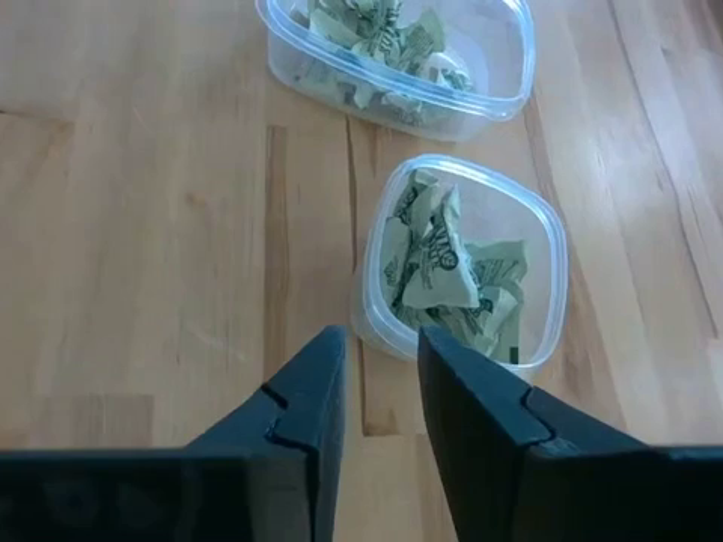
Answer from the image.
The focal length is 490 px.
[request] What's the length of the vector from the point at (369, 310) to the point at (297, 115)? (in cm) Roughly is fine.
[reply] 13
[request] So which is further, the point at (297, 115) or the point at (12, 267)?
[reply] point at (297, 115)
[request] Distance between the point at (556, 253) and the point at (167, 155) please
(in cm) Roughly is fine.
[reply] 18
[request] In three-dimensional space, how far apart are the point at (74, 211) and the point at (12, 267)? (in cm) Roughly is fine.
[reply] 3
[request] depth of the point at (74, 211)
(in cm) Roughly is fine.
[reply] 21
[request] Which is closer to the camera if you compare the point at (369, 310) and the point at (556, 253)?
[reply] point at (369, 310)
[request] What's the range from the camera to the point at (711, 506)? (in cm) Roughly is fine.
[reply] 4
